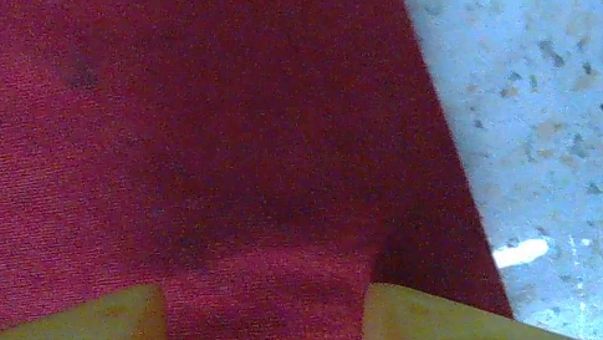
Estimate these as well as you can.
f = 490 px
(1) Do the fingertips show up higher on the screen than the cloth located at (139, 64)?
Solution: no
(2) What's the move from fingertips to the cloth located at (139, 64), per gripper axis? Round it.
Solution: 2 centimeters left; 4 centimeters up; 2 centimeters forward
